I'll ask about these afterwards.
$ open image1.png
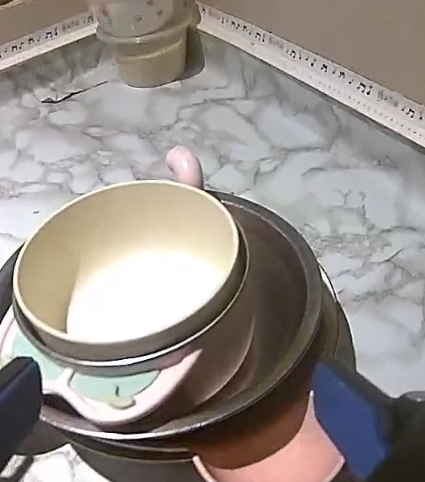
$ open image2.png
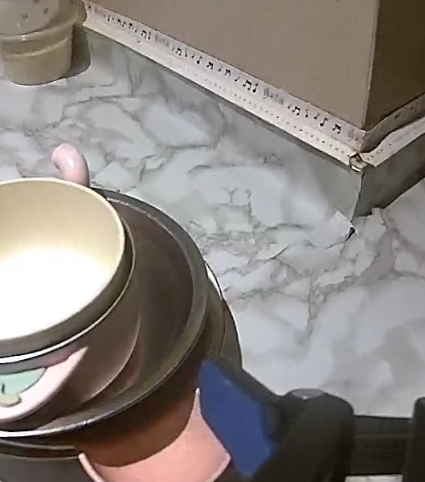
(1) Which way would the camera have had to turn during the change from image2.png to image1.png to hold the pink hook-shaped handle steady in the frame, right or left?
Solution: right
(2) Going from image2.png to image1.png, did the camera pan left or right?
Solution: left
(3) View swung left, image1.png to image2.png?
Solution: no
